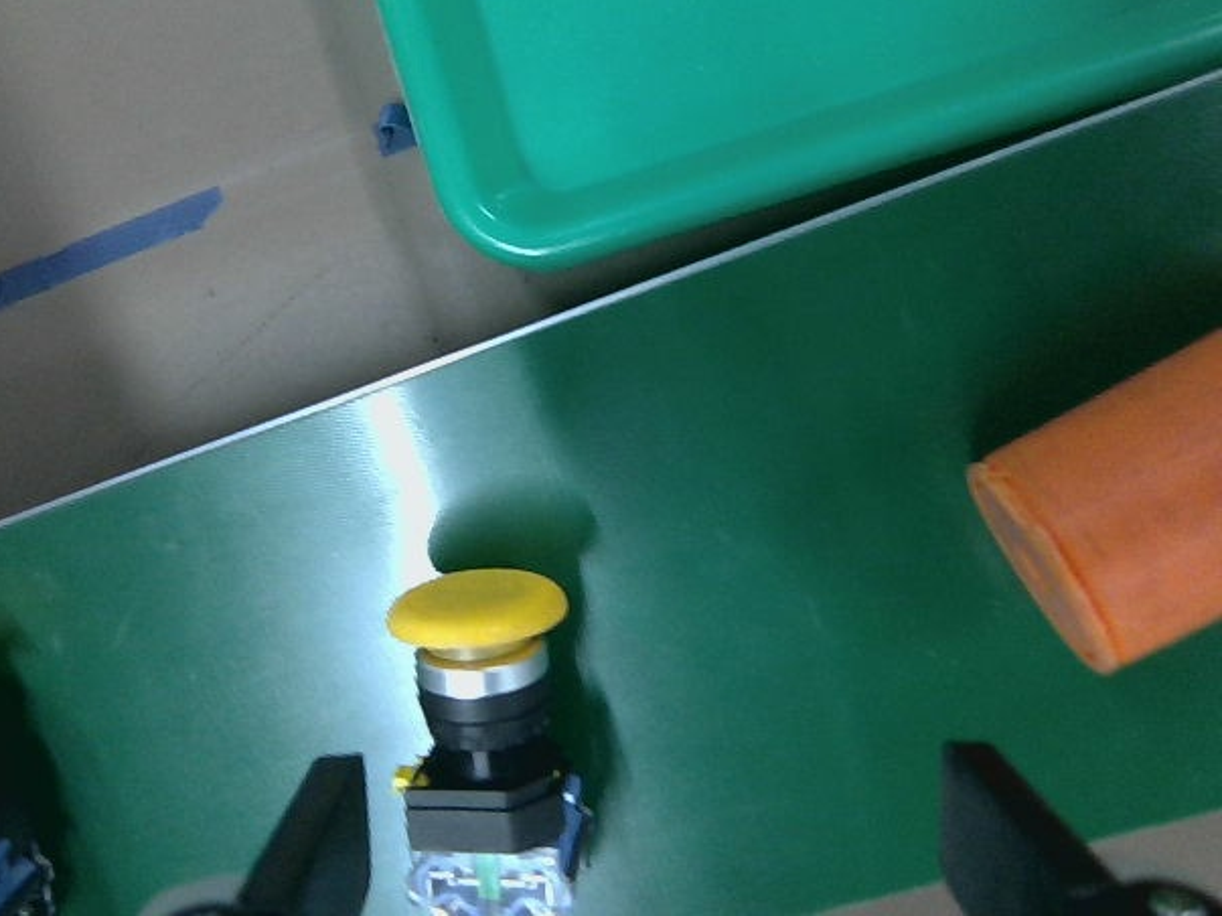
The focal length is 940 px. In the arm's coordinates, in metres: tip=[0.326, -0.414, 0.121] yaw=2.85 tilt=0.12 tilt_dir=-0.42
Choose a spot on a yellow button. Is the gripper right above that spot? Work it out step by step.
Yellow button: pixel (485, 606)
Where the gripper would land: (658, 661)
Gap right in the image ≈ -0.035 m
Gap up in the image ≈ 0.018 m
Image right, in the arm's axes = (cos(yaw), sin(yaw)) = (cos(2.85), sin(2.85)) = (-0.958, 0.287)
Image up, in the arm's axes = (-sin(yaw), cos(yaw)) = (-0.287, -0.958)
Move = gap right × image right + gap up × image up = -0.035 × (-0.958, 0.287) + 0.018 × (-0.287, -0.958) = (0.028, -0.027) m
New position = tip + move = (0.326, -0.414) + (0.028, -0.027) = (0.354, -0.441) m
Distance to move = √(0.028² + (-0.027)²) = 0.039 m
Lined up (within 0.02 m)? 0.039 ≥ 0.02, so no
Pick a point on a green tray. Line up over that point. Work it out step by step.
Green tray: pixel (611, 96)
Where the gripper would land: (658, 661)
Gap right in the image ≈ -0.014 m
Gap up in the image ≈ 0.140 m
Image right, in the arm's axes = (cos(yaw), sin(yaw)) = (cos(2.85), sin(2.85)) = (-0.958, 0.287)
Image up, in the arm's axes = (-sin(yaw), cos(yaw)) = (-0.287, -0.958)
Move = gap right × image right + gap up × image up = -0.014 × (-0.958, 0.287) + 0.140 × (-0.287, -0.958) = (-0.027, -0.138) m
New position = tip + move = (0.326, -0.414) + (-0.027, -0.138) = (0.299, -0.552) m
Distance to move = √((-0.027)² + (-0.138)²) = 0.141 m
Lined up to begin with (within 0.02 m)? 0.141 ≥ 0.02, so no
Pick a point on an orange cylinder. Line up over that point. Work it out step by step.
Orange cylinder: pixel (1103, 501)
Where the gripper would land: (658, 661)
Gap right in the image ≈ 0.080 m
Gap up in the image ≈ 0.042 m
Image right, in the arm's axes = (cos(yaw), sin(yaw)) = (cos(2.85), sin(2.85)) = (-0.958, 0.287)
Image up, in the arm's axes = (-sin(yaw), cos(yaw)) = (-0.287, -0.958)
Move = gap right × image right + gap up × image up = 0.080 × (-0.958, 0.287) + 0.042 × (-0.287, -0.958) = (-0.089, -0.017) m
New position = tip + move = (0.326, -0.414) + (-0.089, -0.017) = (0.237, -0.431) m
Distance to move = √((-0.089)² + (-0.017)²) = 0.091 m
Lined up to begin with (within 0.02 m)? 0.091 ≥ 0.02, so no
